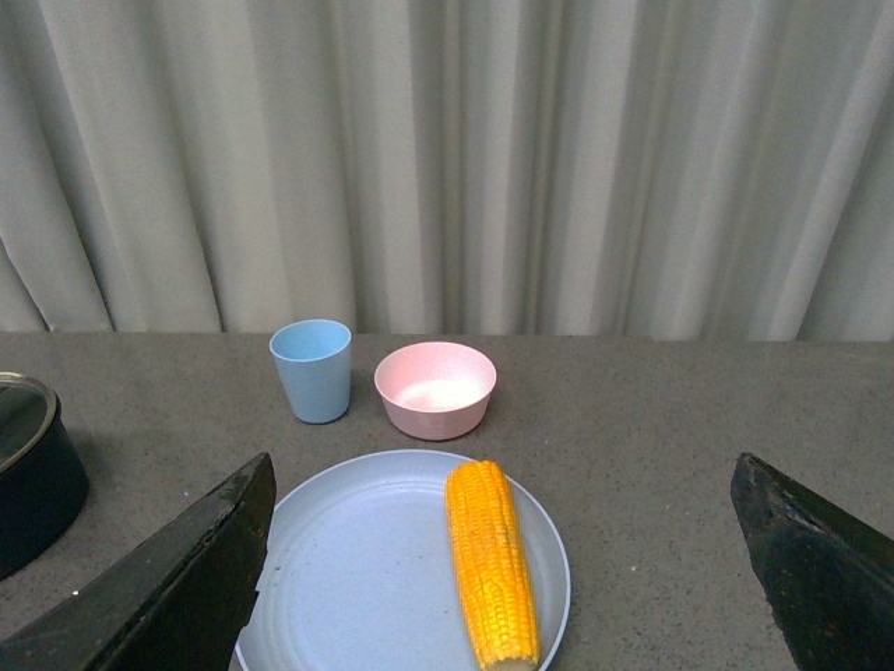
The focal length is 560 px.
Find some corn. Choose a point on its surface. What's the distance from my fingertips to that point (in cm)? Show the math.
Where the fingertips would meet: at (491, 467), depth ≈ 10.0 cm
Corn: at (485, 534), depth ≈ 36.7 cm
Ahead = object depth − fingertip depth = 36.7 − 10.0 = 26.7 cm
Right of the fingertips ≈ 1.7 cm
Down from the fingertips ≈ 10.4 cm
Straight-line distance = √(ahead² + right² + down²) = √(26.7² + 1.7² + 10.4²) = 28.7 cm
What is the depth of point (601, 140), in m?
0.591
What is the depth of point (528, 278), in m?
0.702
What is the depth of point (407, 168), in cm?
60.9
